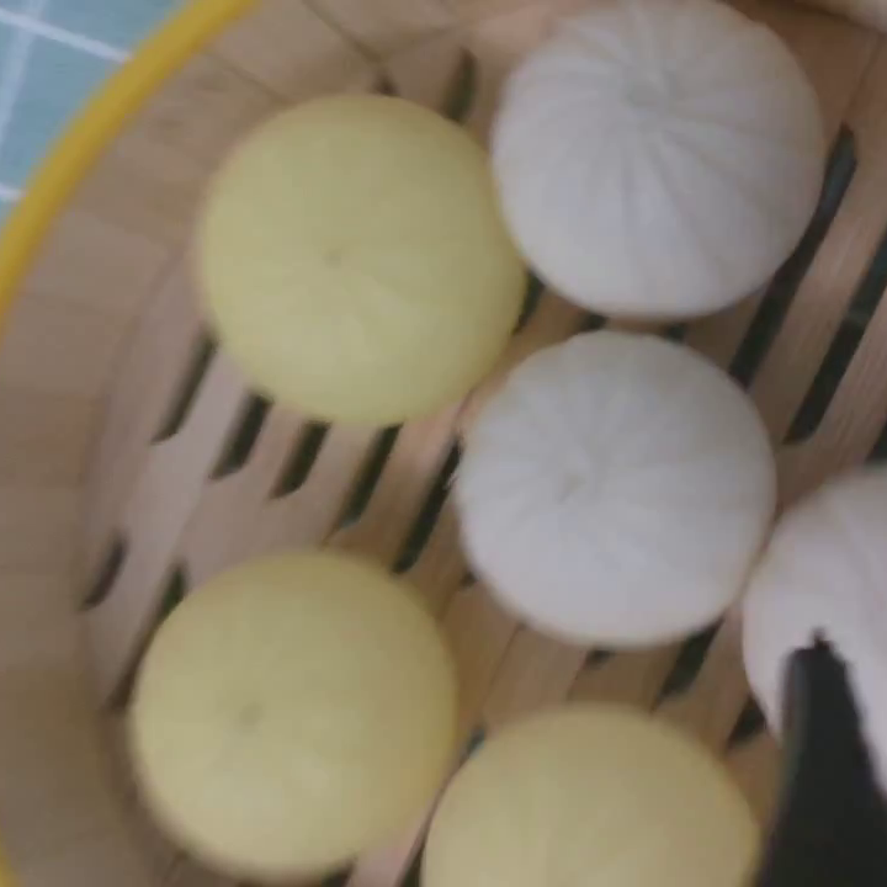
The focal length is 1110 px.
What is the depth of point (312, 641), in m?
0.196
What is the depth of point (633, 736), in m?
0.192
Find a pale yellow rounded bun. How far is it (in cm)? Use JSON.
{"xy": [593, 802], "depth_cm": 18.3}
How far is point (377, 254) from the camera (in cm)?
19.7
